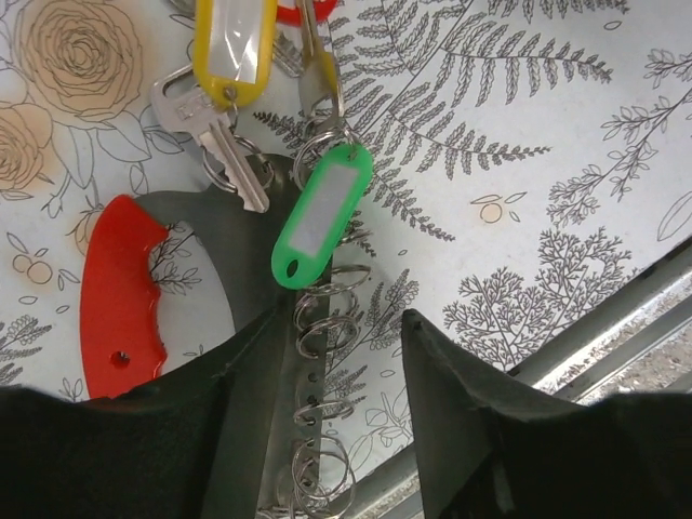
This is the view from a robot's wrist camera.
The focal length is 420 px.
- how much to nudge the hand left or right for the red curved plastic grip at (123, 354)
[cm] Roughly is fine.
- Left 8 cm.
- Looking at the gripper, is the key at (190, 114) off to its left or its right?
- Left.
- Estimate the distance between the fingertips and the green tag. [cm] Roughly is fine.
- 4 cm.
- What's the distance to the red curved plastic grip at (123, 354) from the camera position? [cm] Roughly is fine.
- 15 cm.
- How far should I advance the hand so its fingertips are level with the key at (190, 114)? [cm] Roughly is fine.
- 4 cm.
